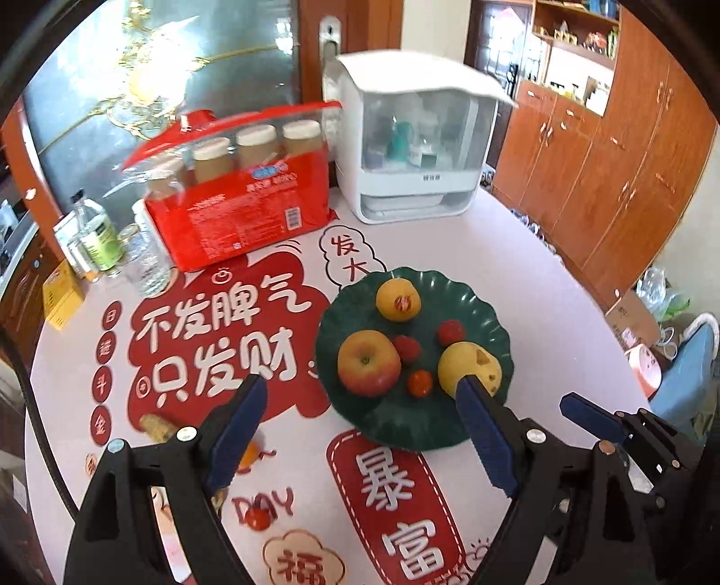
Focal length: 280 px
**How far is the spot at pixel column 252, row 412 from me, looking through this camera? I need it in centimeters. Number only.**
9.7

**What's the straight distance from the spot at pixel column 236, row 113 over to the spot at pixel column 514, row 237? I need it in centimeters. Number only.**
60.1

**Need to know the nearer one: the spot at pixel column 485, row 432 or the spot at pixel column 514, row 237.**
spot at pixel column 485, row 432

